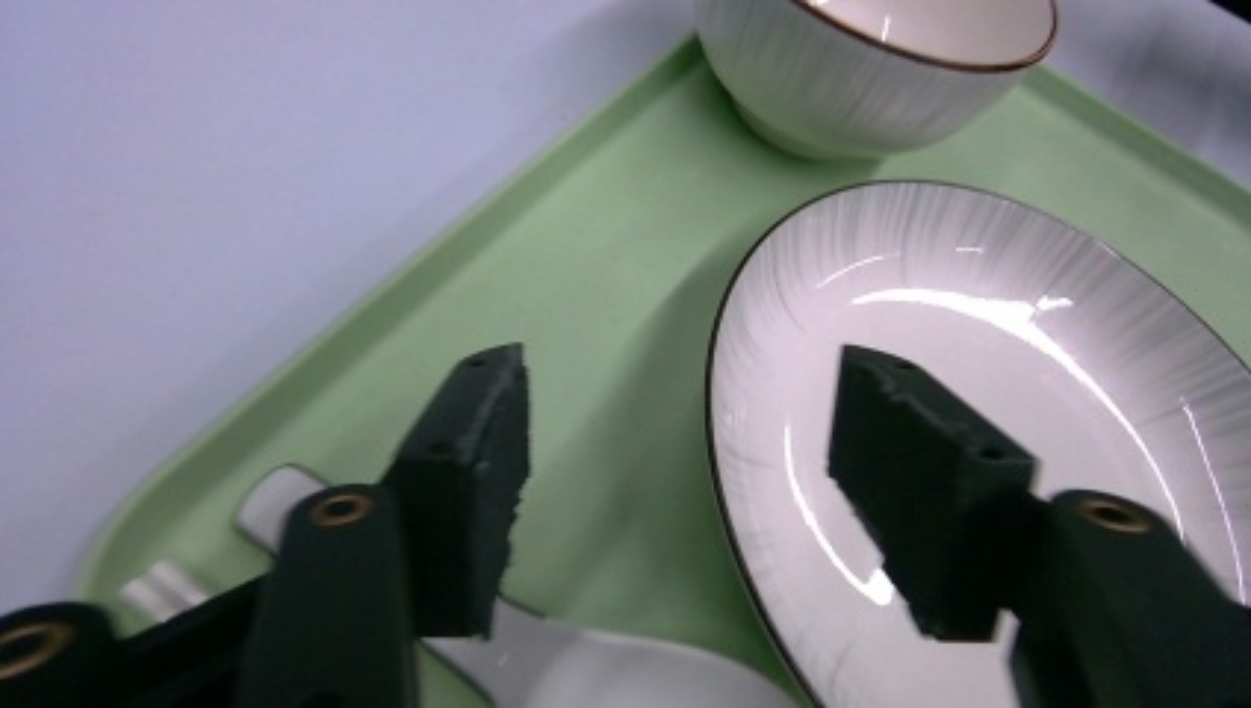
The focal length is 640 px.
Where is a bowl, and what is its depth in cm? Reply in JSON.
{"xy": [871, 57], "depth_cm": 17.0}
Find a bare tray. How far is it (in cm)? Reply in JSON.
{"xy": [591, 252], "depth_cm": 19.6}
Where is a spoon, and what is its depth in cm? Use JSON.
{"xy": [621, 674], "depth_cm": 14.2}
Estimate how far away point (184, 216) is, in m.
0.17
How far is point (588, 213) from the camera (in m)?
0.20
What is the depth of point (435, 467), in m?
0.07
